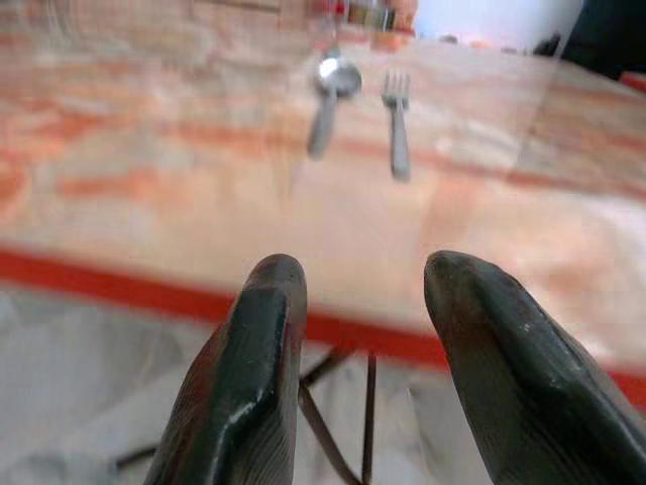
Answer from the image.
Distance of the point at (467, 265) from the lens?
About 0.086 m
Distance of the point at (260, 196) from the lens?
About 0.185 m
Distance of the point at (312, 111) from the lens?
About 0.291 m
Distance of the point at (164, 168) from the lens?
About 0.193 m
